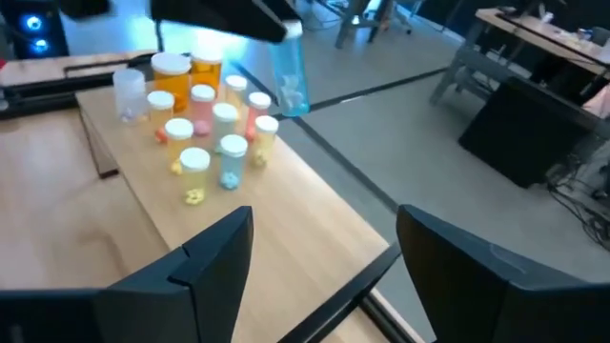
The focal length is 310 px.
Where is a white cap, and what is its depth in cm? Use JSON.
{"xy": [178, 127], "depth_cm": 30.8}
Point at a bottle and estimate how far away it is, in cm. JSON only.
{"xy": [202, 91], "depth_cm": 35.7}
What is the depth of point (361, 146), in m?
2.137
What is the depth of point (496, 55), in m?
2.650
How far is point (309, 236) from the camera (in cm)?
32.8
